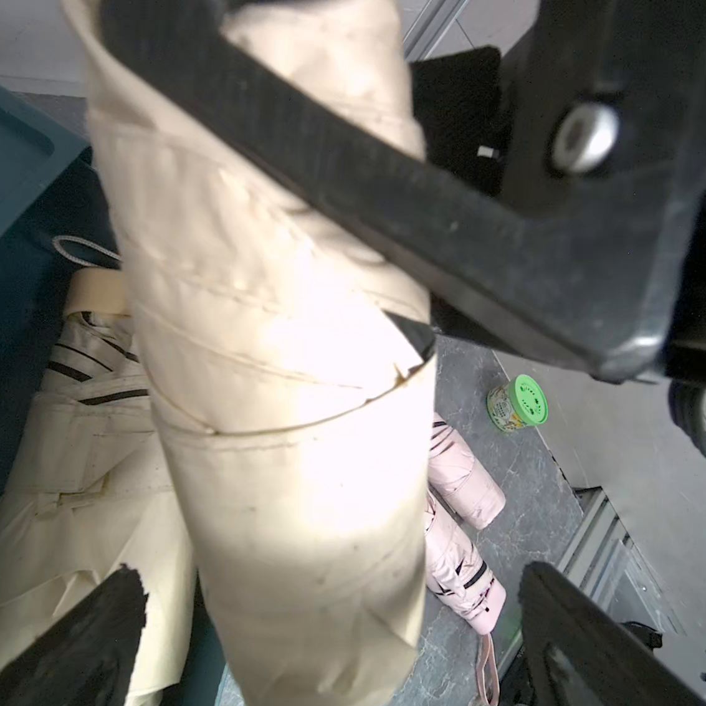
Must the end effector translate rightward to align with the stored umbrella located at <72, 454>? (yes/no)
no

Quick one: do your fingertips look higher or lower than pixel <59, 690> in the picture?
higher

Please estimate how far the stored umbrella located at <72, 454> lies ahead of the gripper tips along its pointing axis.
2.2 in

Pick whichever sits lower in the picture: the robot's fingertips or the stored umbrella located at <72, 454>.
the robot's fingertips

